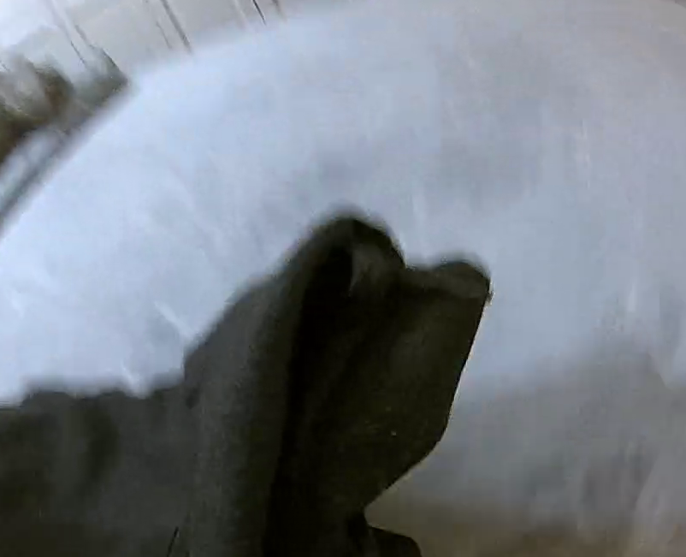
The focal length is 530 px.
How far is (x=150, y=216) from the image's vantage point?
576 mm

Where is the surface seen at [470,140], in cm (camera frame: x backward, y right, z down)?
(-48.2, 12.3, -13.3)

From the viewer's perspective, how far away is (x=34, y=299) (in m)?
0.526

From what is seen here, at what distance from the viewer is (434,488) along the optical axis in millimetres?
236

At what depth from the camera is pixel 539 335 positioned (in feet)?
0.945

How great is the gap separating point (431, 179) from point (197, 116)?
51.9 cm

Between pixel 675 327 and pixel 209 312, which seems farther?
pixel 209 312

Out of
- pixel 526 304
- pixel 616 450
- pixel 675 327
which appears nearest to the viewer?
pixel 616 450

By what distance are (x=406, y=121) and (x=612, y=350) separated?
0.365 metres

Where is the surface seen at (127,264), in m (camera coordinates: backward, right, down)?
(-0.506, -0.218, -0.018)

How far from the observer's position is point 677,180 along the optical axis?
13.94 inches

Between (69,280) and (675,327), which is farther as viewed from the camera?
(69,280)

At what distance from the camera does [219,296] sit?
40.9 cm

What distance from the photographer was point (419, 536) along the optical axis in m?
0.218

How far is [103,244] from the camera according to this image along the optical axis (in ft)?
1.855

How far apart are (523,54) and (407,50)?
196 millimetres

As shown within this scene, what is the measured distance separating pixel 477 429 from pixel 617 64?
0.512 meters

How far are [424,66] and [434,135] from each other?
22.1 cm

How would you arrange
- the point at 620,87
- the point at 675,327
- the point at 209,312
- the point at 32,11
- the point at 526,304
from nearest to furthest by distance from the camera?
the point at 675,327 < the point at 526,304 < the point at 209,312 < the point at 620,87 < the point at 32,11

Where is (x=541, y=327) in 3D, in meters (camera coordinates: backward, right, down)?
(-0.292, 0.117, 0.025)

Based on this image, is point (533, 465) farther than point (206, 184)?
No

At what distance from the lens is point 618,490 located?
20.5 centimetres

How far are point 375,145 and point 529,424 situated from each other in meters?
0.353
